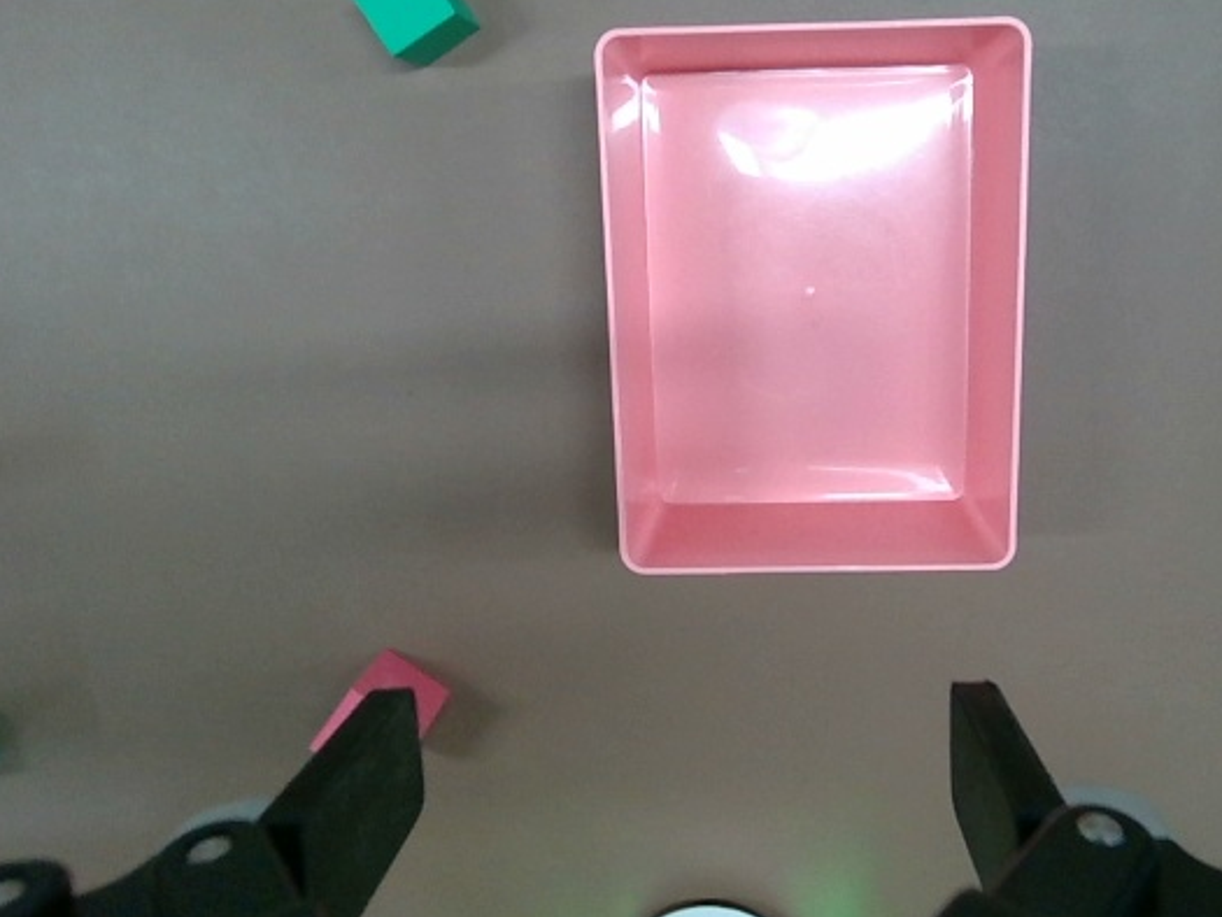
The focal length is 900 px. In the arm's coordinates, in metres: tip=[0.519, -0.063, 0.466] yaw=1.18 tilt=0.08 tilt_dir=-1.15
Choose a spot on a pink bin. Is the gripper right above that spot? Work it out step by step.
Pink bin: pixel (999, 294)
Going straight down, the gripper lands at: (761, 335)
Offset right in the image ≈ 0.146 m
Offset up in the image ≈ 0.033 m
Image right, in the arm's axes = (cos(yaw), sin(yaw)) = (cos(1.18), sin(1.18)) = (0.381, 0.925)
Image up, in the arm's axes = (-sin(yaw), cos(yaw)) = (-0.925, 0.381)
Move = offset right * image right + offset up * image up = 0.146 * (0.381, 0.925) + 0.033 * (-0.925, 0.381) = (0.025, 0.148) m
Goal = tip + move = (0.519, -0.063) + (0.025, 0.148) = (0.544, 0.085) m
Distance to move = sqrt(0.025^2 + 0.148^2) = 0.150 m
Lined up (within 0.02 m)? 0.150 >= 0.02, so no
